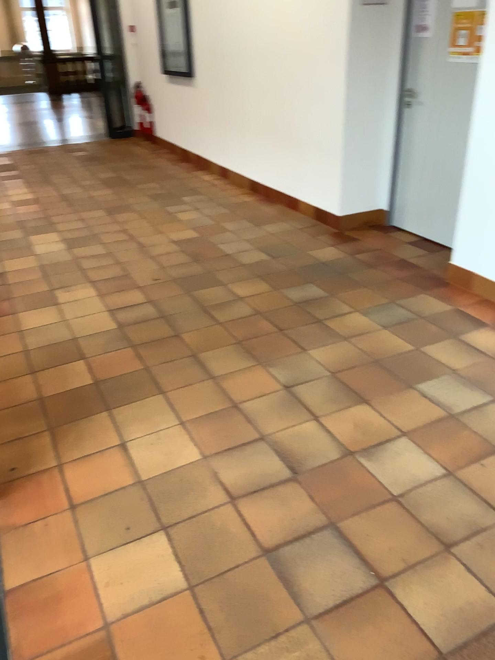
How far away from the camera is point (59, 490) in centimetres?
198

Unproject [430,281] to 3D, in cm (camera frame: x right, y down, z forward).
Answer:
(118, -27, 352)

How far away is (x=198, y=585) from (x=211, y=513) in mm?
276

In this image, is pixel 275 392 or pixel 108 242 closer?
pixel 275 392

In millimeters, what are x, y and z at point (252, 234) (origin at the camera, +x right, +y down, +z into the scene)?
(50, -709, 4406)

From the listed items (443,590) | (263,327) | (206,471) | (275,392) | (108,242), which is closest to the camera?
(443,590)

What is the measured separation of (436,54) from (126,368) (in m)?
2.82

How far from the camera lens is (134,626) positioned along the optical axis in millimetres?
1517

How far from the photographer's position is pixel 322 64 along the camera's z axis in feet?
12.9

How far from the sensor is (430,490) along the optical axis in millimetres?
1922

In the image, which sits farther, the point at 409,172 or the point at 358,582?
the point at 409,172

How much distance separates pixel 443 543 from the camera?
1.72 m

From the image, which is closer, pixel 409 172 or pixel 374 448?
pixel 374 448

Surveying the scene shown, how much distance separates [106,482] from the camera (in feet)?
6.59

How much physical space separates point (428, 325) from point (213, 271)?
1490 mm

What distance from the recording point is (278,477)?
201 centimetres

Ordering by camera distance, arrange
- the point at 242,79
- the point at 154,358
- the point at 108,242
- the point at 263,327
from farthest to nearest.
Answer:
the point at 242,79
the point at 108,242
the point at 263,327
the point at 154,358

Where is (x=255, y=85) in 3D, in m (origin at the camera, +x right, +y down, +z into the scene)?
(0.08, -2.07, 4.78)

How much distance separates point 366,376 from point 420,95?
2257mm

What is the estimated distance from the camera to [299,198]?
467 cm

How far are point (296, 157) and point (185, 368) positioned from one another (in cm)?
255

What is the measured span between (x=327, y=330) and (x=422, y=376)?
0.61 meters

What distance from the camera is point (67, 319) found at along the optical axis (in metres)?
3.19
